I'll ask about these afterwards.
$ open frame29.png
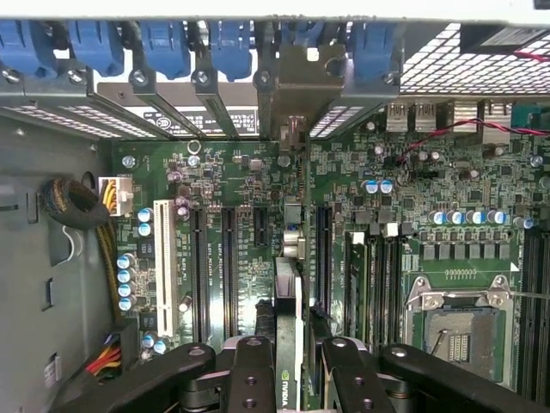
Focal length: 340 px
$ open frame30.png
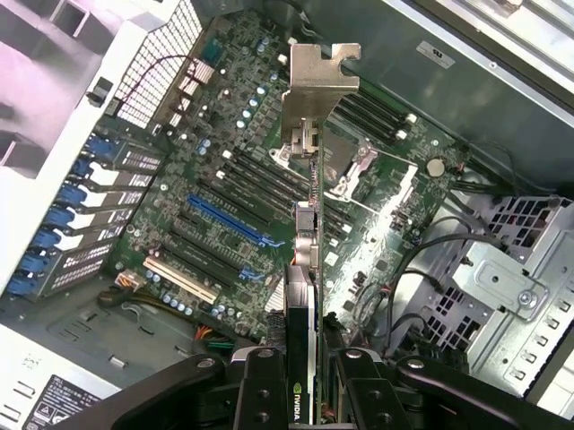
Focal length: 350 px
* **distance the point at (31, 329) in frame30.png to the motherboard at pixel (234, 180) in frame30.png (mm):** 217
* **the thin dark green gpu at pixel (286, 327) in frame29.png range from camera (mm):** 131
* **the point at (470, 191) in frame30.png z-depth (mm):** 405
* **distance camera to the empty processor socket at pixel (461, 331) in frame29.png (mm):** 230
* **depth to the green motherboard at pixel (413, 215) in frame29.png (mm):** 224
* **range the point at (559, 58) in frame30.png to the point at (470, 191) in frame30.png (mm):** 184
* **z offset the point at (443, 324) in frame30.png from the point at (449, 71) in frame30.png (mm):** 98
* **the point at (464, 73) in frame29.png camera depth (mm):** 148
